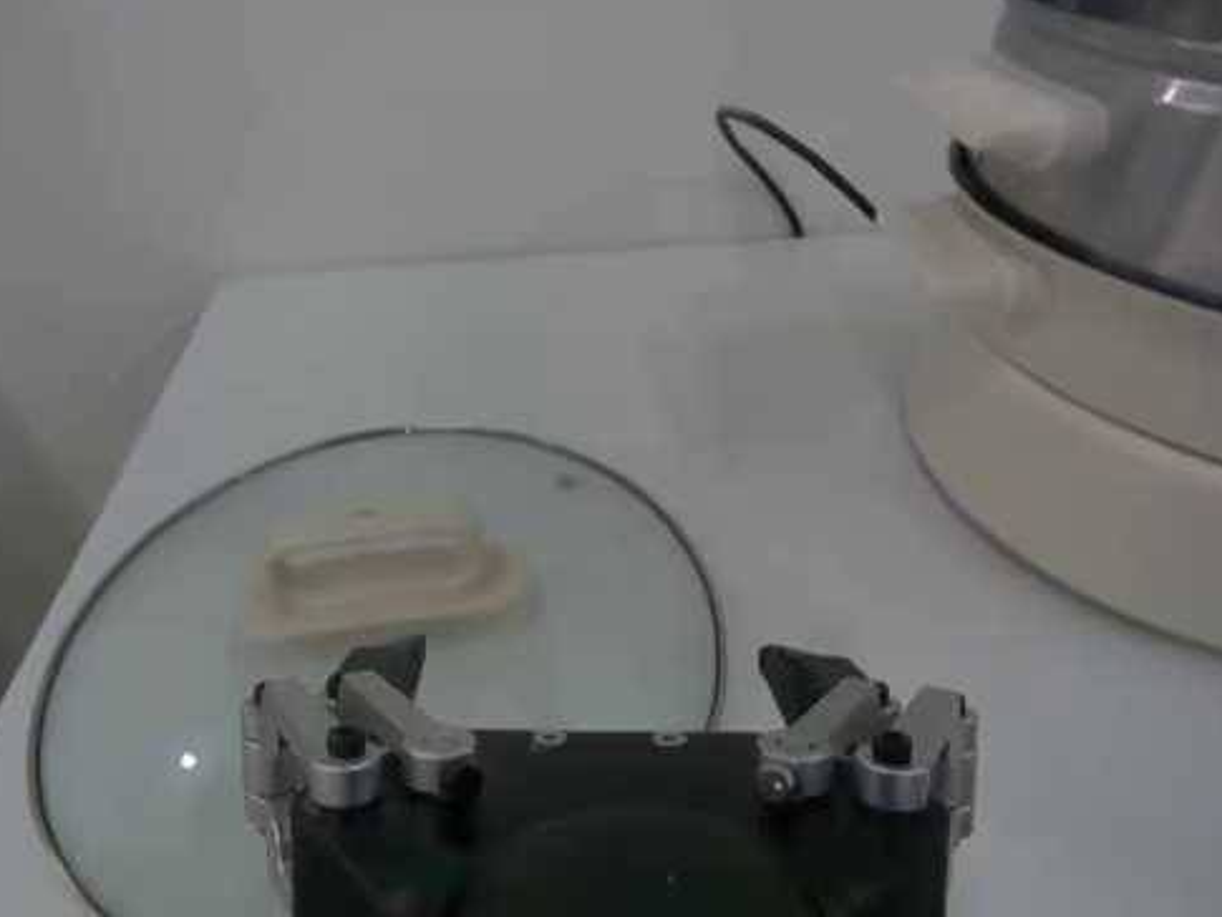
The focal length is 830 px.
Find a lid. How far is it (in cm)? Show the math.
Location: (593, 658)
Endpoints: (35, 785), (666, 519)
Span in pixels = sqrt((666 - 35)**2 + (785 - 519)**2) = 685 px
Real span ~ 28.5 cm
Distance = focal length * real span / span in pixels = 830 * 28.5 / 685 = 34.5 cm
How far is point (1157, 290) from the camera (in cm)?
28.7
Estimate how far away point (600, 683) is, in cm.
33.8
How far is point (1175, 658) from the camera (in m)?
0.342
